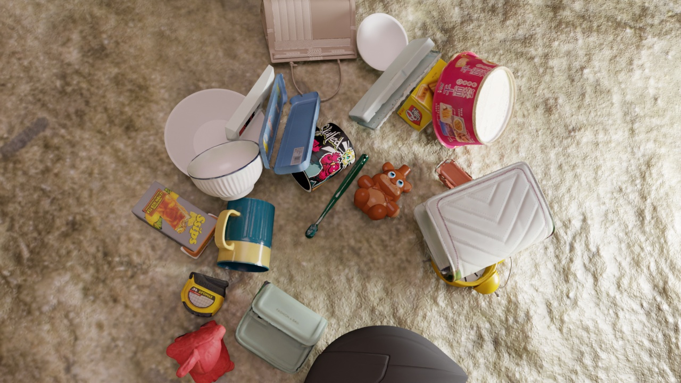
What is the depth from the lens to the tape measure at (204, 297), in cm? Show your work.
Edge pixels: (181, 290), (223, 302)
Actual size parallel to the image plane: about 6.9 cm
Apparent size = sqrt((223 - 181)^2 + (302 - 290)^2) = 44 px
Focal length: about 490 px
Depth = focal length * actual size / apparent size = 490 * 6.9 / 44 = 76.8 cm
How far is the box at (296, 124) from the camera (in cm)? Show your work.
Edge pixels: (282, 75), (266, 168)
Actual size parallel to the image plane: about 15.8 cm
Apparent size = sqrt((282 - 266)^2 + (168 - 75)^2) = 94 px
Depth = focal length * actual size / apparent size = 490 * 15.8 / 94 = 82.4 cm
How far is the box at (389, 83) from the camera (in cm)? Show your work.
Edge pixels: (432, 41), (360, 124)
Actual size parallel to the image plane: about 20.5 cm
Apparent size = sqrt((432 - 360)^2 + (124 - 41)^2) = 110 px
Depth = focal length * actual size / apparent size = 490 * 20.5 / 110 = 91.3 cm
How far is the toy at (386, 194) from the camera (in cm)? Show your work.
Edge pixels: (356, 190), (410, 190)
Actual size parallel to the image plane: about 9.7 cm
Apparent size = 410 - 356 = 54 px
Depth = focal length * actual size / apparent size = 490 * 9.7 / 54 = 88.0 cm
